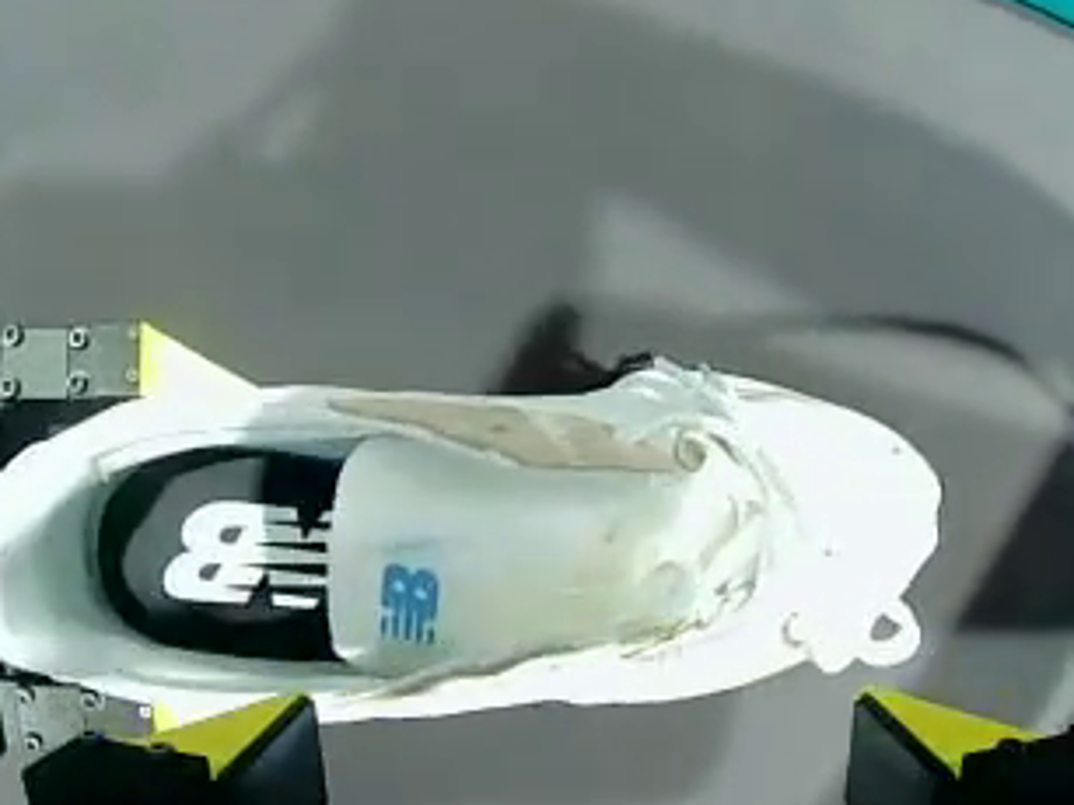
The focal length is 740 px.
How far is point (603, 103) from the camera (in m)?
0.260
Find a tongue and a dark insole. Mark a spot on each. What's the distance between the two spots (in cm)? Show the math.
Tongue: pixel (463, 572), depth: about 16.3 cm
Dark insole: pixel (190, 551), depth: about 18.4 cm
Gap in the image plane: about 8.2 cm
Depth gap = 18.4 - 16.3 = 2.1 cm
Total distance = sqrt(gap in the image plane^2 + depth gap^2) = sqrt(8.2^2 + 2.1^2) = 8.5 cm
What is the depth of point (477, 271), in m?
0.248
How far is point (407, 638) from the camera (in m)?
0.161
